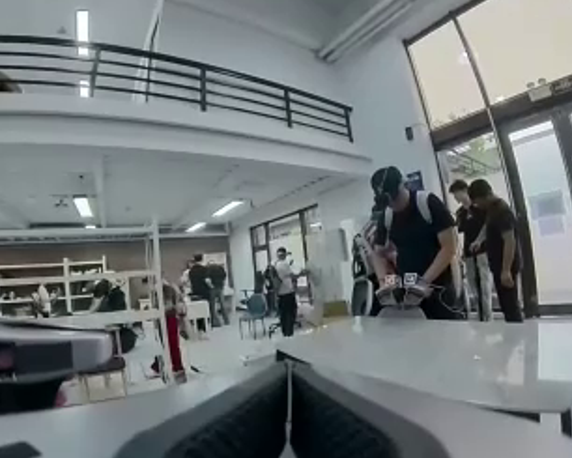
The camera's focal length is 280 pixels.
| point (x=290, y=75) distance from lens | 4.44 m |
| range to point (x=393, y=17) | 3.78 m |
| point (x=483, y=23) depth | 3.09 m |
| point (x=391, y=161) depth value | 4.28 m |
